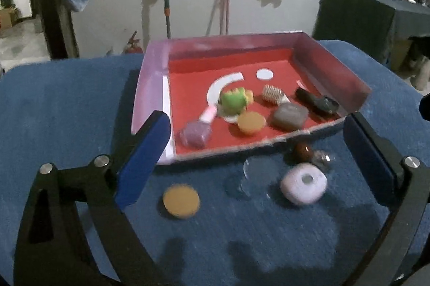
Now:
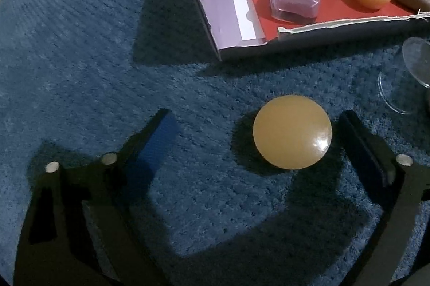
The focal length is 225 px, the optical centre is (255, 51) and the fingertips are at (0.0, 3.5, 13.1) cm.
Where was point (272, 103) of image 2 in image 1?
[172, 189]
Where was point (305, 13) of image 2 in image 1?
[198, 143]
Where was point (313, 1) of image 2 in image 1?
[201, 137]
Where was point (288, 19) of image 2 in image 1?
[190, 145]
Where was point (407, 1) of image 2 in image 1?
[280, 125]
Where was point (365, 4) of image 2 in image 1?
[244, 132]
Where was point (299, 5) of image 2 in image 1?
[194, 139]
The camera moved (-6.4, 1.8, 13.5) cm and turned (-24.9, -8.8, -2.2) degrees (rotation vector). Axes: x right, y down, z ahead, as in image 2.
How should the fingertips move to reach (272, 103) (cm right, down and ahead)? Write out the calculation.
Same point in image 1: (172, 189)
Lens distortion: too large to triangulate
Depth by eye ≈ 10.8 cm
Right of the camera = (x − centre x) × depth ÷ focal length = (272 − 255) × 10.8 ÷ 225 = 0.8 cm
Down from the camera = (y − centre y) × depth ÷ focal length = (103 − 51) × 10.8 ÷ 225 = 2.5 cm
From the fingertips = (right, down, depth) − fingertips = (0.8, 2.5, 10.8) − (0.0, 3.5, 13.1) = (0.8, -1.0, -2.3) cm
Would closing now pinch that exact spot? maybe
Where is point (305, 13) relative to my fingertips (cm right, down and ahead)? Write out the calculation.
Same point in image 1: (198, 143)
Lens distortion: too large to triangulate
Depth by eye ≈ 14.9 cm
Right of the camera = (x − centre x) × depth ÷ focal length = (305 − 255) × 14.9 ÷ 225 = 3.3 cm
Down from the camera = (y − centre y) × depth ÷ focal length = (13 − 51) × 14.9 ÷ 225 = -2.5 cm
From the fingertips = (right, down, depth) − fingertips = (3.3, -2.5, 14.9) − (0.0, 3.5, 13.1) = (3.3, -6.0, 1.8) cm
Would closing now pinch that exact spot? no
